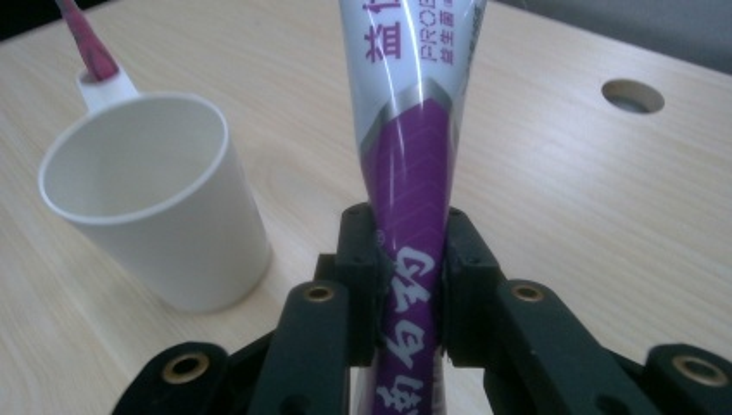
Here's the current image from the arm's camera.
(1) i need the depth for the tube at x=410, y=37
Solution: 7.9 cm
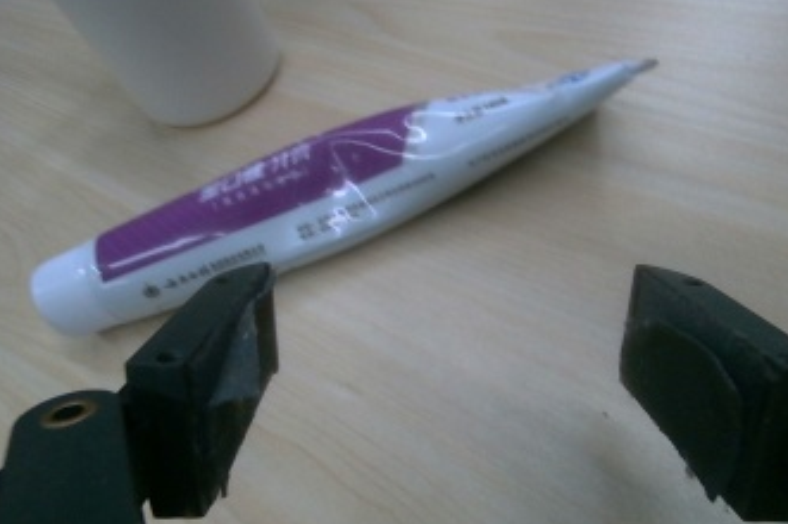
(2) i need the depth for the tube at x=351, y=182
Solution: 16.1 cm
